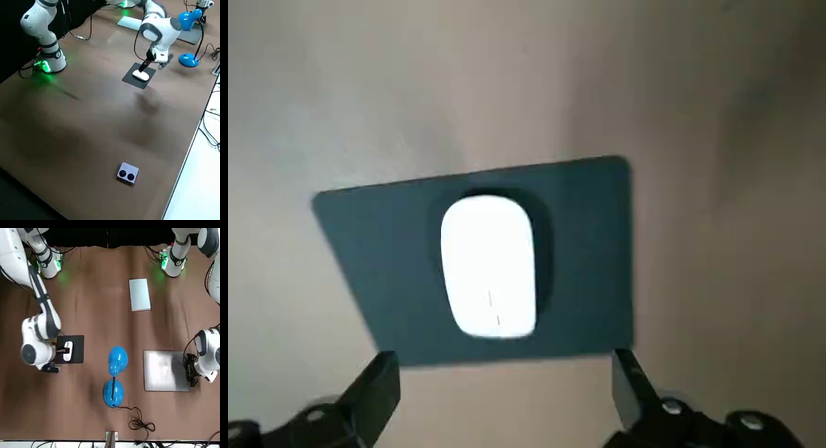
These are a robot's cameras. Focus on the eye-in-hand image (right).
How far away is the mouse seen at (490,263) from the hand's fingertips (centimeters)? 9.0 centimetres
